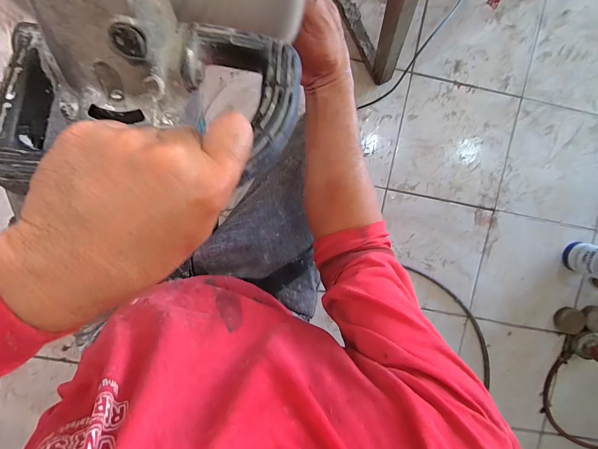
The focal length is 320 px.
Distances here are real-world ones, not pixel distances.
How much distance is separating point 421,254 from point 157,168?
2.617 feet

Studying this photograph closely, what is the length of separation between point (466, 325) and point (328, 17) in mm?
858

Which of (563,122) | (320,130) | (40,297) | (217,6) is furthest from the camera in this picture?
(563,122)

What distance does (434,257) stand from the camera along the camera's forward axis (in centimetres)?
84.6

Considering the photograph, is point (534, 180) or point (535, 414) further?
point (535, 414)

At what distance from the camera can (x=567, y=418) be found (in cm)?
90.6

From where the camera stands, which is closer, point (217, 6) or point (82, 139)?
point (82, 139)

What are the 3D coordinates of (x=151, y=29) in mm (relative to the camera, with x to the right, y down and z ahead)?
(-92, -123, 203)

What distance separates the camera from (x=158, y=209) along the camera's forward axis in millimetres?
171

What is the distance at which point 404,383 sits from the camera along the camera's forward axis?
249 millimetres

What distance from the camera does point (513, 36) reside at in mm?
752

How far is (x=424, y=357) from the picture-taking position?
27.8 cm

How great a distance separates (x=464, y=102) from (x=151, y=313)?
820 mm

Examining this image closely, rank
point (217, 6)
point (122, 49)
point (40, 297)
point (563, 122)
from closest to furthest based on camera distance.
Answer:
point (40, 297) < point (122, 49) < point (217, 6) < point (563, 122)

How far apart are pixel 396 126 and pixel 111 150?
2.455ft

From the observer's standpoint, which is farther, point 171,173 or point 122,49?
point 122,49

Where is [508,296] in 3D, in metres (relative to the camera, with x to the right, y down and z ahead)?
(0.590, 0.199, 0.861)

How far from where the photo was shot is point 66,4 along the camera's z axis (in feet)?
0.612

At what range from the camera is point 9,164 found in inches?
7.80

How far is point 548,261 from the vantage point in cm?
83.7

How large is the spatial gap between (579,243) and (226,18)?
102.3 centimetres

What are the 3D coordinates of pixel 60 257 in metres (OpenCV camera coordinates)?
(-0.115, 0.015, 0.164)

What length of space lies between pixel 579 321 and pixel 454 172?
0.533 metres
